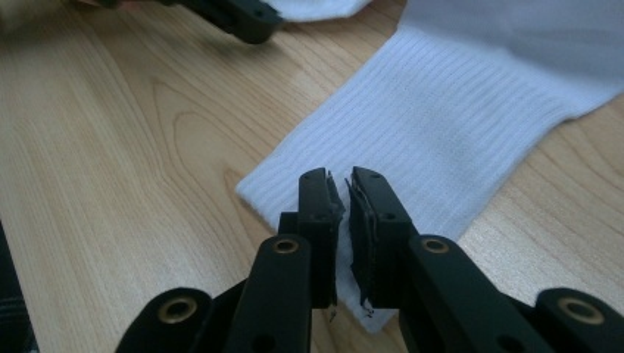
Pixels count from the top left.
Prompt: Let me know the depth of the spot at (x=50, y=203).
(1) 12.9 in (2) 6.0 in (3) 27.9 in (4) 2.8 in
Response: (2)

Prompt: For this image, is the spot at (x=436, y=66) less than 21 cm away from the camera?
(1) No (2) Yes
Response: (2)

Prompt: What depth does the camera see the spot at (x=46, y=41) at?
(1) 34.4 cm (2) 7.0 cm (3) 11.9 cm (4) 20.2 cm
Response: (4)

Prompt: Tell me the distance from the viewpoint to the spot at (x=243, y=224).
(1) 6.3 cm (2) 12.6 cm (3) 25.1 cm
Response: (2)

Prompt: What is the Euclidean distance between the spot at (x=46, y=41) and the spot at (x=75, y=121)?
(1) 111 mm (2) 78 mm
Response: (2)

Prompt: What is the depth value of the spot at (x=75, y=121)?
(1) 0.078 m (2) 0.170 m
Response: (2)

